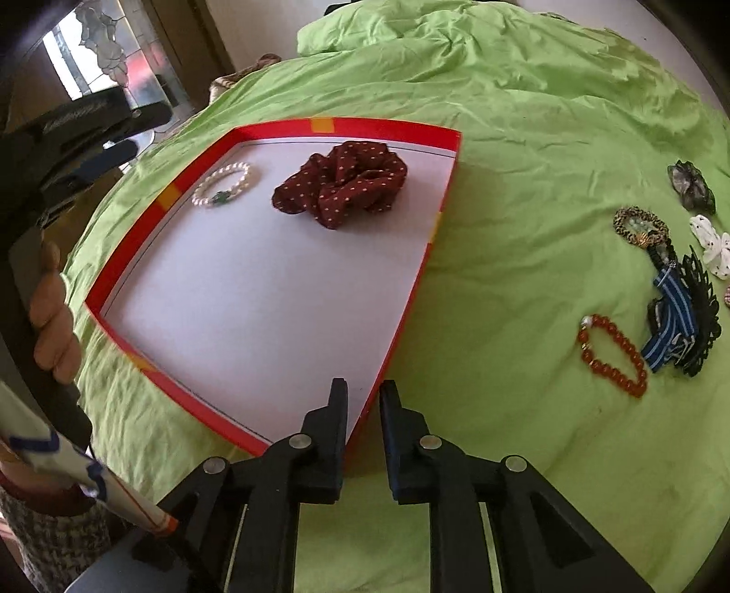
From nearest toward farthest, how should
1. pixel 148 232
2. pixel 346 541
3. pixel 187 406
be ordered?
pixel 346 541
pixel 187 406
pixel 148 232

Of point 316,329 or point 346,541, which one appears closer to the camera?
point 346,541

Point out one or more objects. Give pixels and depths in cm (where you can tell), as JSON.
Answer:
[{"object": "amber bracelet", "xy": [612, 356]}, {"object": "red tray", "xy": [388, 130], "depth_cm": 21.8}, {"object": "pearl bracelet", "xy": [222, 185]}, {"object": "bed", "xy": [525, 183], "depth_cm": 19.0}]

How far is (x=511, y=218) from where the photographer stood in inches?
6.86

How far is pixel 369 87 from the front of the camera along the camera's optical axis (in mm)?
319

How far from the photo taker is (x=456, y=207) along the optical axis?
188 millimetres

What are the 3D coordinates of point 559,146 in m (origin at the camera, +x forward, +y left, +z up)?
(0.209, -0.222, 0.187)

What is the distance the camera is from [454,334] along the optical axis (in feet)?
0.478

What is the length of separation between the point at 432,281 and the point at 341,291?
0.055 metres

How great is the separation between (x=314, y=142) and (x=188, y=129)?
36.9 centimetres

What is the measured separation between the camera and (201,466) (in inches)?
2.53

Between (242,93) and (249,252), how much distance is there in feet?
1.556

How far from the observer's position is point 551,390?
0.119m

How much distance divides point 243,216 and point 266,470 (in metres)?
0.199

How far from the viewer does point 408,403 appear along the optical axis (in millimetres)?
132

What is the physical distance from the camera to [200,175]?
253mm

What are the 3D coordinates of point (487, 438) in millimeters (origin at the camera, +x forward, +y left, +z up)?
(115, -61, -59)

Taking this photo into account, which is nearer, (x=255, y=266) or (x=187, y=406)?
(x=187, y=406)
